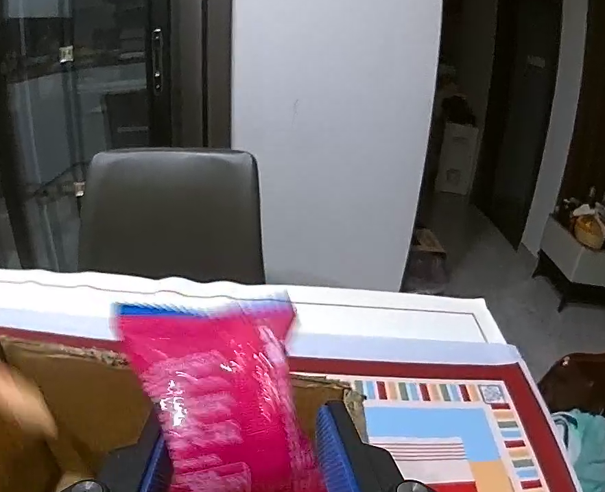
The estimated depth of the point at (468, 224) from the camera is 2822 mm.
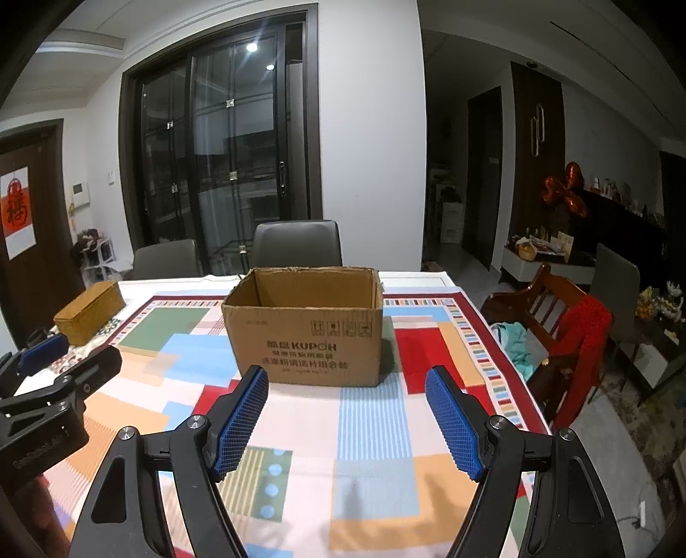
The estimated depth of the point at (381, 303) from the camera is 344 mm.
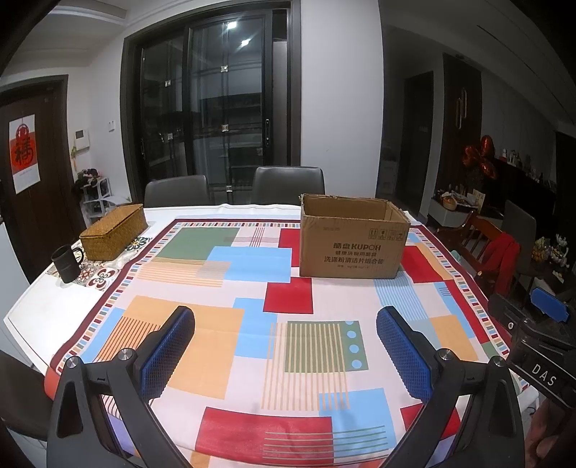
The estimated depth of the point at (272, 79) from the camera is 1269 mm.
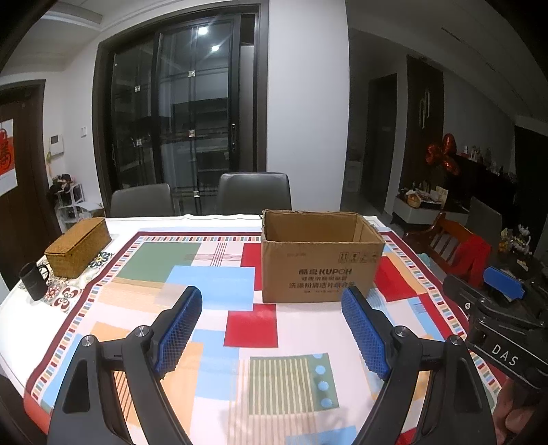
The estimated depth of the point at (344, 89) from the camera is 1173 mm.
